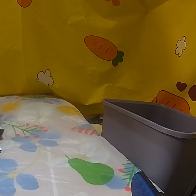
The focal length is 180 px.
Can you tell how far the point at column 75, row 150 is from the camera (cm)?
I'd say 33.3 centimetres.
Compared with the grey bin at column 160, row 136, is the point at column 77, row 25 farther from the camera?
yes
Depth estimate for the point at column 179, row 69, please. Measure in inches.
About 21.6 inches.
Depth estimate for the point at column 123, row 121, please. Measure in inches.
13.5 inches from the camera.
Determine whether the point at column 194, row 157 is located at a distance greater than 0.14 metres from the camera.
yes
